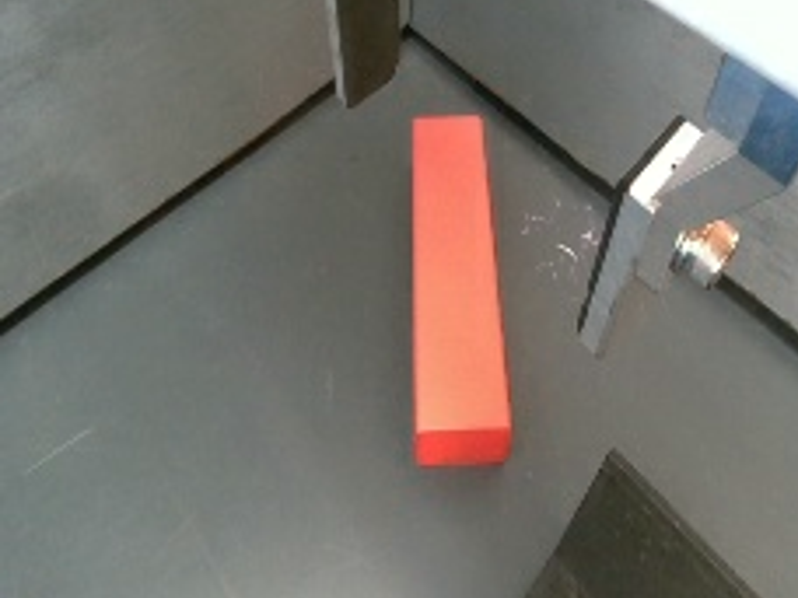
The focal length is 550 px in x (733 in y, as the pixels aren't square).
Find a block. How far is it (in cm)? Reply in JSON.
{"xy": [463, 400], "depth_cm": 23.3}
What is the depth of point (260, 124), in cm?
33.9
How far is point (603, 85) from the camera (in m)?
0.32
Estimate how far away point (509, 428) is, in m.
0.23
